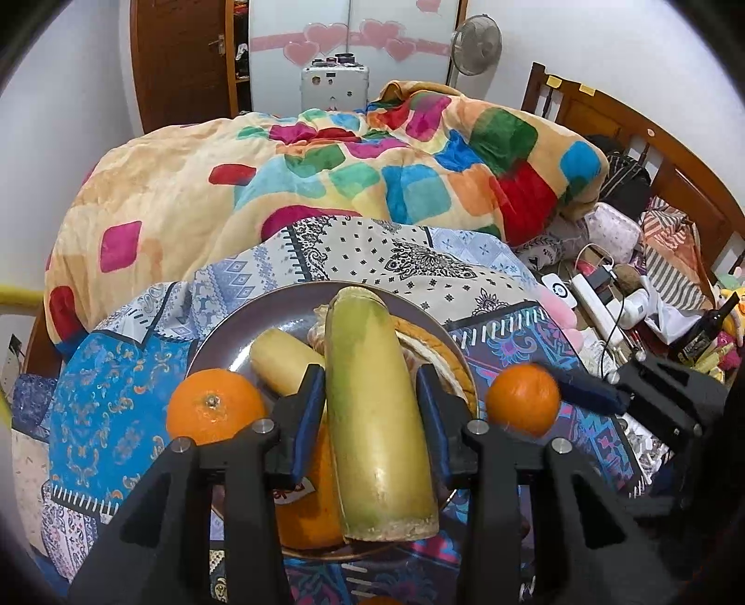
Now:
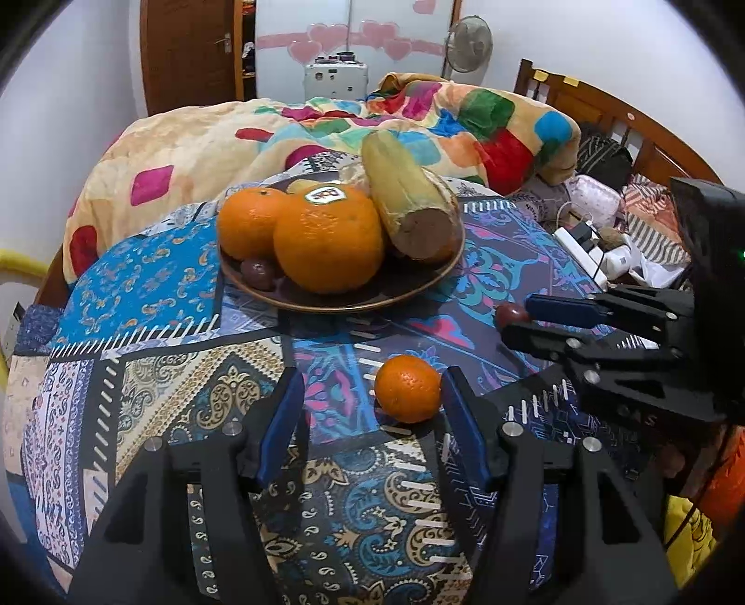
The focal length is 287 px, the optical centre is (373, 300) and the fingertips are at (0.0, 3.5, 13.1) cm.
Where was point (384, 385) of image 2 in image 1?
out of view
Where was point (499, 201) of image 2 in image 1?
[525, 312]
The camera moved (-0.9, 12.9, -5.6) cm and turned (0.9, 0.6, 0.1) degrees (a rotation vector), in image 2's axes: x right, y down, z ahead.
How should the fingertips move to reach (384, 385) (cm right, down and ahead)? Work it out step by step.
Same point in image 1: out of view, so can't triangulate
Depth ≈ 12.2 cm
Right of the camera ≈ 0.5 cm
Down from the camera ≈ 3.8 cm
Offset = (right, down, depth) − fingertips = (0.5, 3.8, 12.2) − (0.0, 3.5, 13.1) = (0.5, 0.3, -0.9) cm
Would closing now pinch that exact spot? yes
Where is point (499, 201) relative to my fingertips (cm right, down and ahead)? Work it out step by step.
Same point in image 1: (525, 312)
Lens distortion: too large to triangulate
Depth ≈ 29.4 cm
Right of the camera ≈ 14.6 cm
Down from the camera ≈ -11.3 cm
Offset = (right, down, depth) − fingertips = (14.6, -11.3, 29.4) − (0.0, 3.5, 13.1) = (14.6, -14.8, 16.3) cm
Would closing now pinch that exact spot? no
